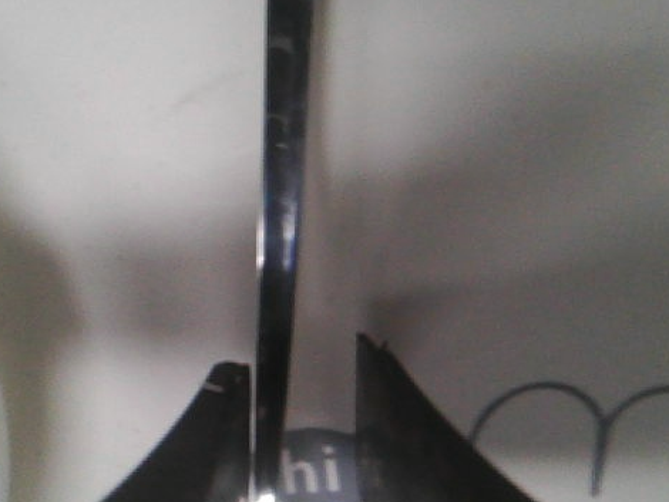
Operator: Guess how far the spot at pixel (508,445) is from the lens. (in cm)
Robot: Approx. 13.8 centimetres.
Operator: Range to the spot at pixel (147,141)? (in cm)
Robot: Approx. 12.3 centimetres.
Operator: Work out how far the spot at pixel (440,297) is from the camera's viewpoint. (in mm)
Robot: Approx. 129 millimetres.
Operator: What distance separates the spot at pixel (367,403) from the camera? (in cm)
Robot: Approx. 10.3 centimetres.
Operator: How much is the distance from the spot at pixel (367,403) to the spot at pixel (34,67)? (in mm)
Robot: Approx. 80 millimetres.
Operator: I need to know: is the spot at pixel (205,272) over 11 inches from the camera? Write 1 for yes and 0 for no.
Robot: 0
